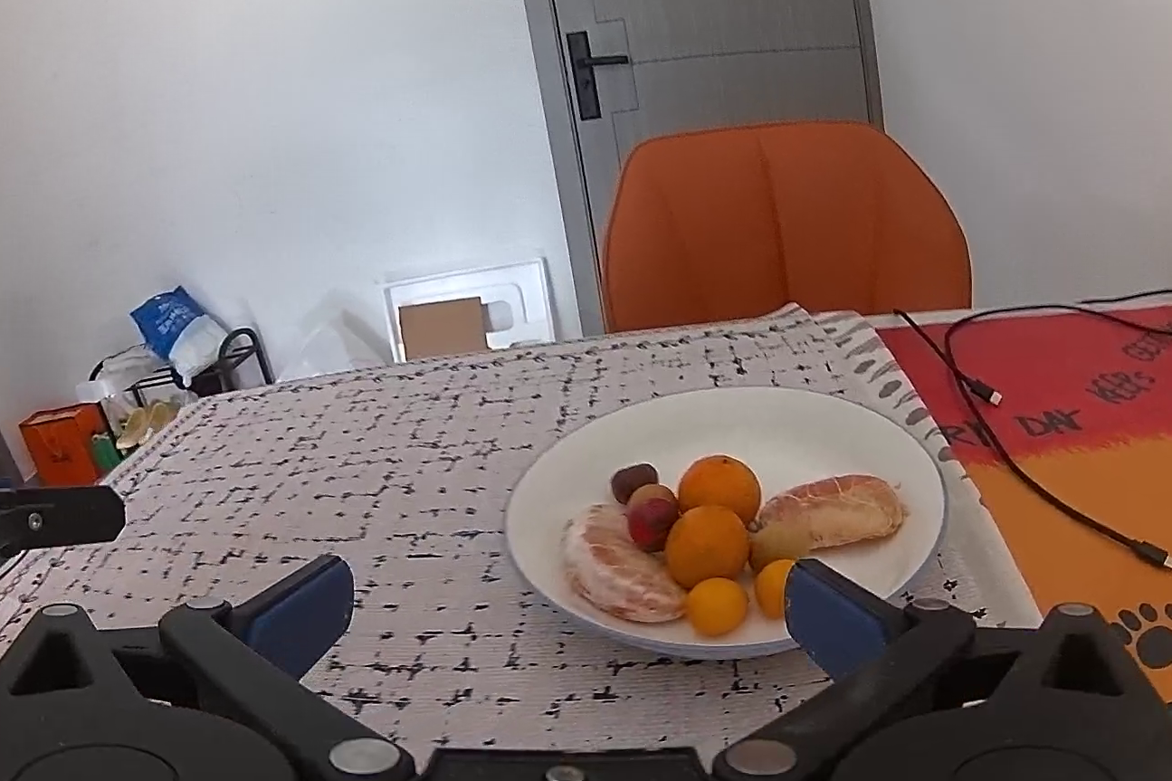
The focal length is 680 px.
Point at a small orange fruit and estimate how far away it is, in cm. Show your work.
Location: (714, 479)
Opposite edges: (681, 478), (761, 494)
Size in the image = √((761 - 681)² + (494 - 478)²) = 82 px
Real size ≈ 3.9 cm
Distance = focal length · real size / size in the image = 680 · 3.9 / 82 = 32.3 cm
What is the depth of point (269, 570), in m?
0.369
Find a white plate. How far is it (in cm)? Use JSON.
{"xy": [795, 437], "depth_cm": 36.4}
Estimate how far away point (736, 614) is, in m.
0.258
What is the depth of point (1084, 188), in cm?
76.4
